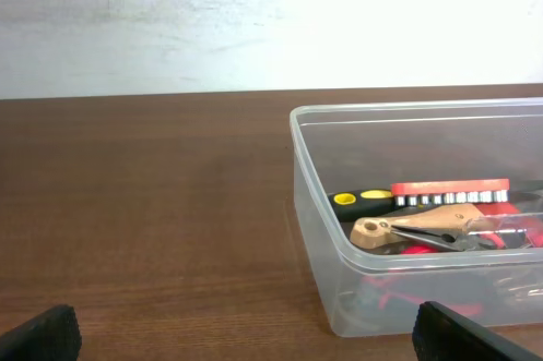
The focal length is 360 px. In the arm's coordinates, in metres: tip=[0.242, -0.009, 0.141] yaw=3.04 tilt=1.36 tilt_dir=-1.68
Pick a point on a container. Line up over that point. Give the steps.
Container: pixel (368, 146)
Going straight down, the gripper lands: below the image
Gap right in the image ~ 0.117 m
Gap up in the image ~ 0.247 m
Image right, in the arm's axes = (cos(yaw), sin(yaw)) = (cos(3.04), sin(3.04)) = (-0.995, 0.101)
Image up, in the arm's axes = (-sin(yaw), cos(yaw)) = (-0.101, -0.995)
Move = gap right * image right + gap up * image up = 0.117 * (-0.995, 0.101) + 0.247 * (-0.101, -0.995) = (-0.141, -0.234) m
New position = tip + move = (0.242, -0.009) + (-0.141, -0.234) = (0.101, -0.243) m
Length of the move = sqrt((-0.141)**2 + (-0.234)**2) = 0.273 m
Lined up before moving (within 0.02 m)? 0.273 >= 0.02, so no
